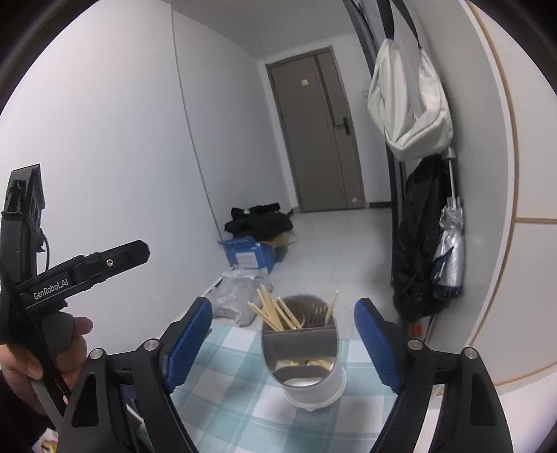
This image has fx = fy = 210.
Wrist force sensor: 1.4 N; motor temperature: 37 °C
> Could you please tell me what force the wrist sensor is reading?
The wrist force sensor is reading 1.4 N.
> Is the spot at x=354, y=196 out past 1 m from the camera? Answer yes or no.
yes
> What is the depth value of the spot at x=169, y=242 in m?
1.094 m
> How far into the scene is the chopsticks seen at x=273, y=312, counting from the camera in m?
0.301 m
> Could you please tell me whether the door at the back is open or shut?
It is shut.
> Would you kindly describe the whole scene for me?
A gripper with dark, rounded fingers is positioned over a checked surface, facing a grey holder filled with light-coloured sticks and some other utensils. Behind it are a clear plastic bag, a blue box and some dark fabric, with a grey-brown door further back. A white bag, a black item and a silvery folded umbrella hang on the right, and a hand is visible at the left edge.
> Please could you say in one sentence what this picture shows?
It shows a gripper's view of a grey utensil holder on a checked surface, with a room, a door and hanging bags in the background.
